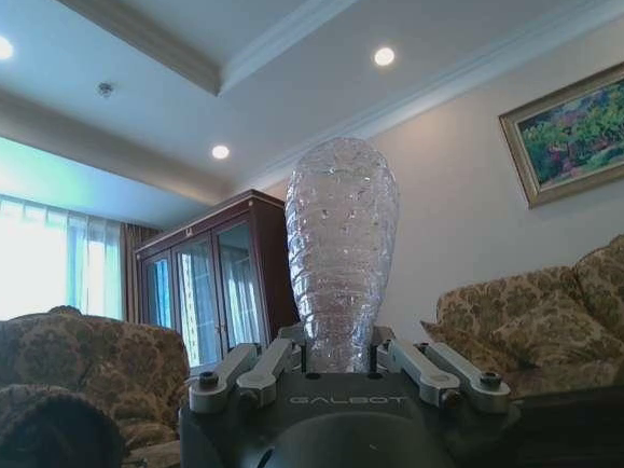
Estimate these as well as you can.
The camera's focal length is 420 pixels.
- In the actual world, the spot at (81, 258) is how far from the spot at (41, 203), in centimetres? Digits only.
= 56
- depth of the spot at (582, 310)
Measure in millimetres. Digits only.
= 1981
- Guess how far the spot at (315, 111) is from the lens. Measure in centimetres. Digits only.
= 323
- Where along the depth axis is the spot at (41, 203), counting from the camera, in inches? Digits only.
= 140
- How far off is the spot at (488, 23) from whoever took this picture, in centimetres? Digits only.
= 264
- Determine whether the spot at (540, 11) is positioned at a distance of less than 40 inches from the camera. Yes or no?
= no
